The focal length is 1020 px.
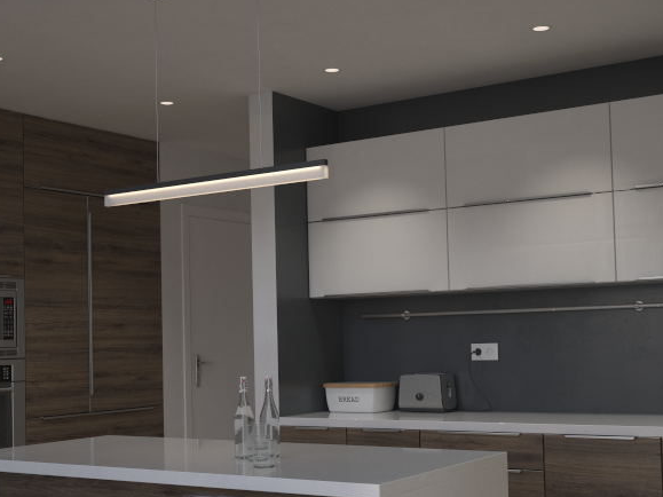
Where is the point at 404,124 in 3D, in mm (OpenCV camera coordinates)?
(392, -662, 5442)

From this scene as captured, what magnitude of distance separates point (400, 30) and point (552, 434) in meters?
1.81

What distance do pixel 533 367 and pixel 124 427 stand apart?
2508mm

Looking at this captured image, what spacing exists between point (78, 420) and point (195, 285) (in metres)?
1.27

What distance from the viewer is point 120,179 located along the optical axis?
6143mm

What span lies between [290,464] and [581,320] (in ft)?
7.17

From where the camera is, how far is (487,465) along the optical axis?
3154mm

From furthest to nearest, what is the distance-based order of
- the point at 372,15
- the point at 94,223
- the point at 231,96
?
the point at 94,223 → the point at 231,96 → the point at 372,15

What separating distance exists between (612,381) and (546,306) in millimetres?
482

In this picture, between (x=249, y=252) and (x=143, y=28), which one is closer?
(x=143, y=28)

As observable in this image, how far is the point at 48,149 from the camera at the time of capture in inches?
225

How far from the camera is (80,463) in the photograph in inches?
130

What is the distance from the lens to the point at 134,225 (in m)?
6.21

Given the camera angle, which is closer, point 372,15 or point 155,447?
point 155,447

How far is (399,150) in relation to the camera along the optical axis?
5.08 meters

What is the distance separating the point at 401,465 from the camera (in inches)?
118

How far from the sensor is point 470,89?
5.24m

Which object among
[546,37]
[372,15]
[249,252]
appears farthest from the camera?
[249,252]

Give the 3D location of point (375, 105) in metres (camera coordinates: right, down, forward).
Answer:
(0.24, -0.77, 5.55)

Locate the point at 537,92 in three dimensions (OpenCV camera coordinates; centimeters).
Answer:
(102, -77, 502)

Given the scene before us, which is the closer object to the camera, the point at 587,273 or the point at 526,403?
the point at 587,273

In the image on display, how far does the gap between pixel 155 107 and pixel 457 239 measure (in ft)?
5.98

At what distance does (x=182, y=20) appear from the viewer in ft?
13.3
